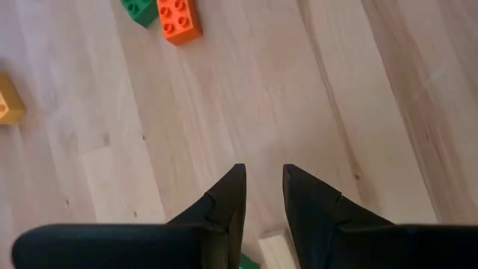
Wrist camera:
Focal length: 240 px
Imagine showing someone this image flipped left-to-right; which object would they see farther left, the yellow block seen at [12, 107] or the orange block seen at [178, 13]?
Options: the yellow block | the orange block
the orange block
In a left-right mirrored copy of the photo, which side of the orange block seen at [178, 13] is the yellow block seen at [12, 107] on, left or right?
Options: right | left
right
